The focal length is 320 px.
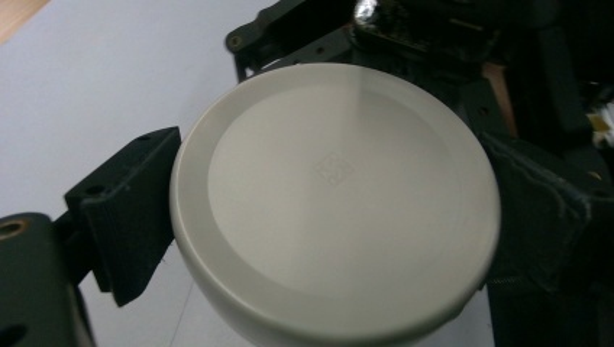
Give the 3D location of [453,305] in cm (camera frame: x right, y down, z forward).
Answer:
(2.8, 2.6, 6.0)

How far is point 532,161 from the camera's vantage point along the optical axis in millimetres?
70

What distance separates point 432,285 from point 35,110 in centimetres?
38.0

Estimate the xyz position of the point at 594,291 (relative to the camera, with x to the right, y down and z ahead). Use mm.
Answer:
(59, 24, 64)

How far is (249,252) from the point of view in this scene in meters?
0.065

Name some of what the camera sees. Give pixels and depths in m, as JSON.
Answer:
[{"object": "round white lid-like disc", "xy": [336, 195], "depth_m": 0.071}]

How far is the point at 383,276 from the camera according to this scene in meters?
0.062

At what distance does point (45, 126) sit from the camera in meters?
0.289

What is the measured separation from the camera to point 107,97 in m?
0.309

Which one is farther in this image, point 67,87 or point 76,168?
point 67,87

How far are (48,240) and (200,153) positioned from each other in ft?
0.110

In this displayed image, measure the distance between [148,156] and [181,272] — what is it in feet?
0.564

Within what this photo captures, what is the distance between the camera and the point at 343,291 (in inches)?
2.39

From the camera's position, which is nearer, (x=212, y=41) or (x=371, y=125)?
(x=371, y=125)

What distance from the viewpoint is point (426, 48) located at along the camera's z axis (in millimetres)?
99

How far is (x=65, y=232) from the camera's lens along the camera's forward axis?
0.209ft

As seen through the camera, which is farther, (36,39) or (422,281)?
(36,39)

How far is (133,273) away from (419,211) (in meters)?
0.064
